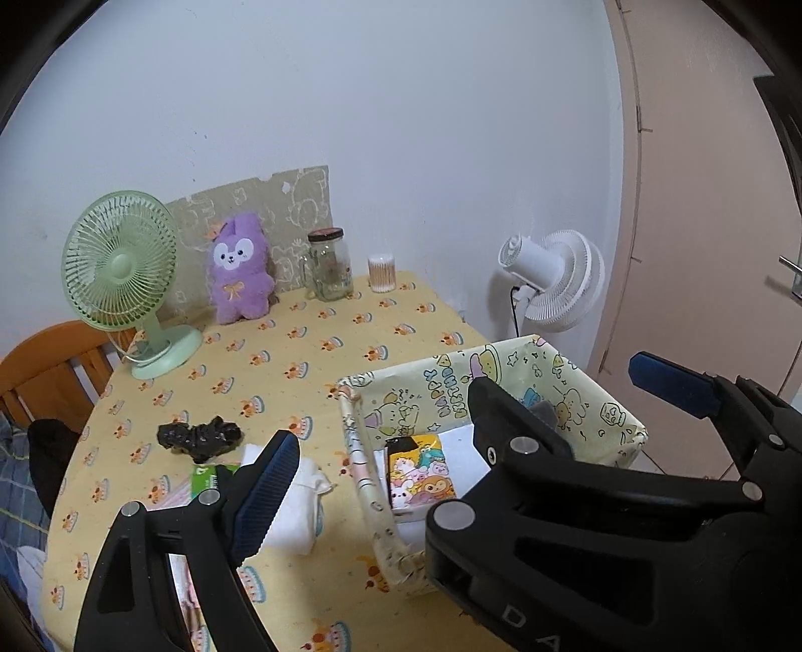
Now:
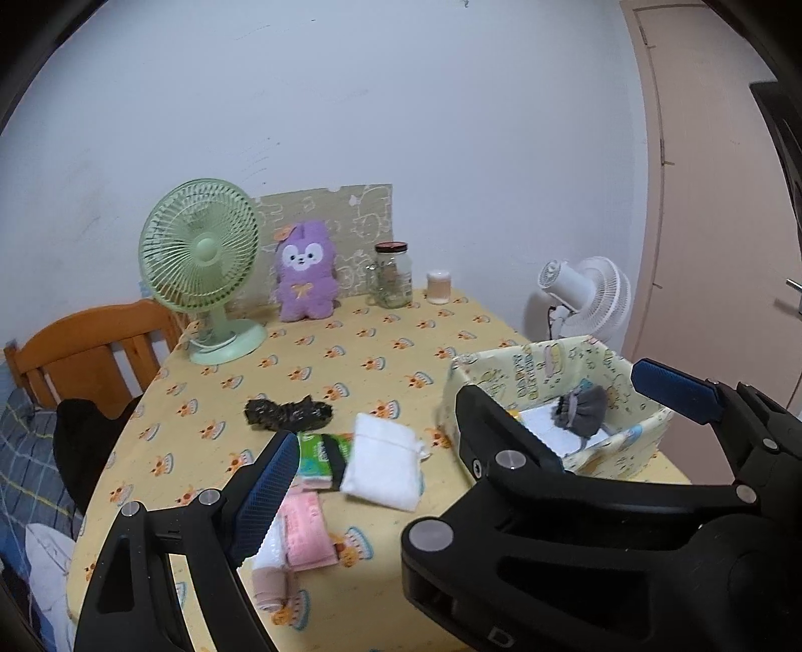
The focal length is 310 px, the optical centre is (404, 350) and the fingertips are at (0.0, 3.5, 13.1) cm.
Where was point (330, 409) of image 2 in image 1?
[239, 430]
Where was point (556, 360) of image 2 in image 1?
[488, 370]
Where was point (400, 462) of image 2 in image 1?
[290, 501]
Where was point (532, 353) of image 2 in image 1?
[451, 365]
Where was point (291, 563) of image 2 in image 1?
[193, 599]
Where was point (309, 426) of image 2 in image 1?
[218, 451]
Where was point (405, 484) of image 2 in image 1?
[296, 526]
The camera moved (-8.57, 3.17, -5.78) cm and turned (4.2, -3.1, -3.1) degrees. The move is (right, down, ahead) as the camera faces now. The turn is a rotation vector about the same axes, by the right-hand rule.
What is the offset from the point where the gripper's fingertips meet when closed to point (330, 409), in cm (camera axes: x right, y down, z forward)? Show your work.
Match in image 1: (239, 430)
Lens distortion: too large to triangulate
Estimated depth ~ 36.4 cm
Right of the camera ~ -9.0 cm
Down from the camera ~ 7.1 cm
Offset = (right, down, depth) - fingertips = (-9.0, 7.1, 36.4) - (0.0, 3.5, 13.1) = (-9.0, 3.6, 23.3) cm
Would closing now pinch that exact spot? no
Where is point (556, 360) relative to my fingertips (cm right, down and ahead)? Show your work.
Match in image 1: (488, 370)
Lens distortion: too large to triangulate
Estimated depth ~ 33.1 cm
Right of the camera ~ 17.7 cm
Down from the camera ~ 1.2 cm
Offset = (right, down, depth) - fingertips = (17.7, 1.2, 33.1) - (0.0, 3.5, 13.1) = (17.7, -2.3, 20.0) cm
Would closing now pinch that exact spot? no
